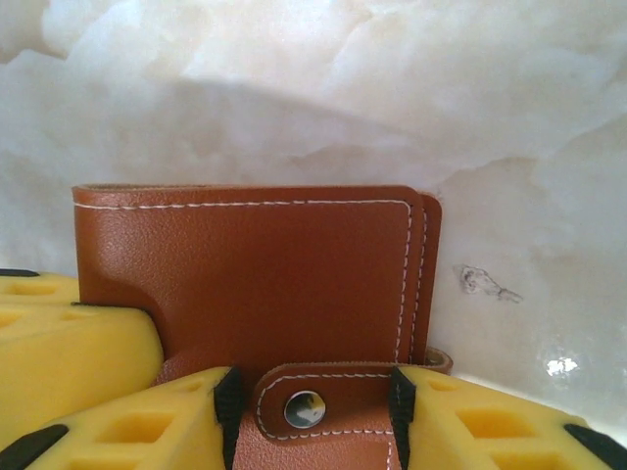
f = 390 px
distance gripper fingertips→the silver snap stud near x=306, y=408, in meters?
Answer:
0.006
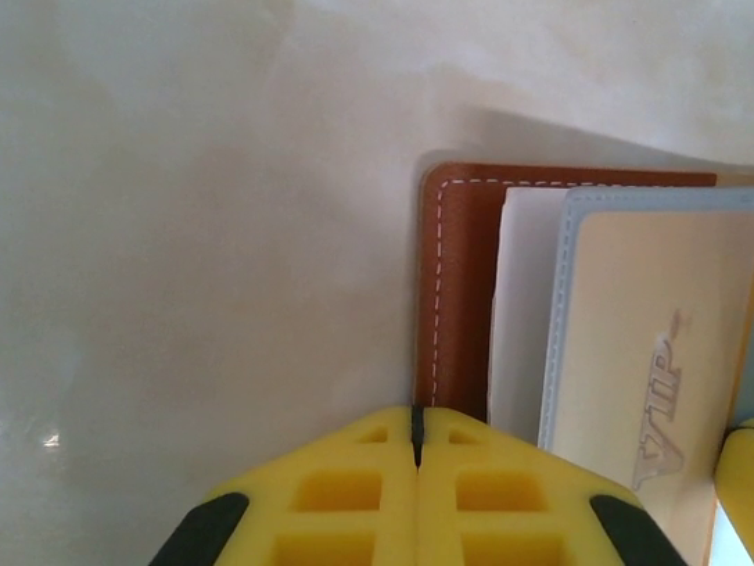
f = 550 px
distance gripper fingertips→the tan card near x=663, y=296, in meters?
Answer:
0.049
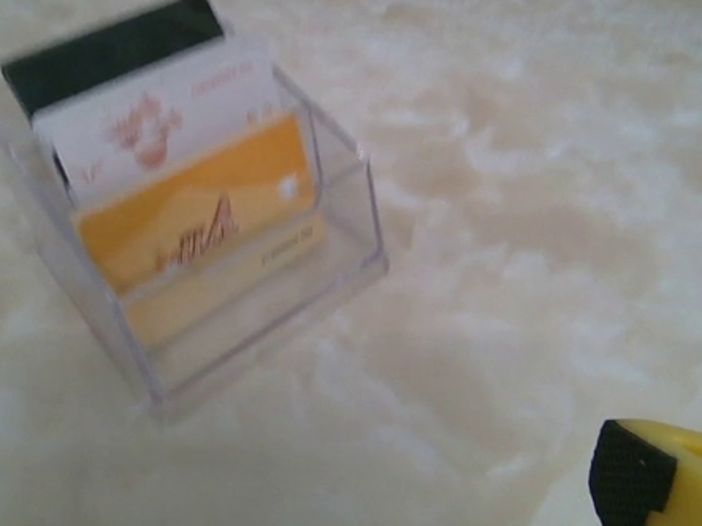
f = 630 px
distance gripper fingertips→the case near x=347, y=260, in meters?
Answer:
0.160
